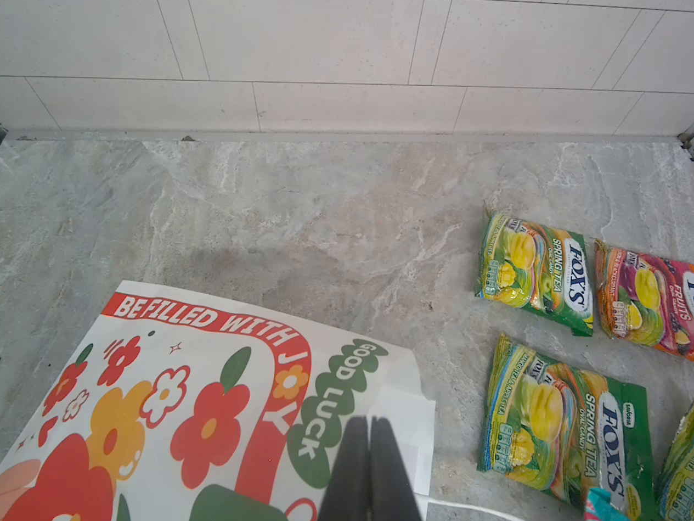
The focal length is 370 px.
(1) Assuming the camera doesn't move, which way should the orange packet be pushed sideways so it sits in the horizontal centre of the image?
Solution: Left.
(2) Is the bag located at x=534, y=258 wider than a width of 0.24 m?
Solution: No.
(3) In the picture, would the orange packet be moved right or left to get to the bag located at x=534, y=258?
Solution: Left.
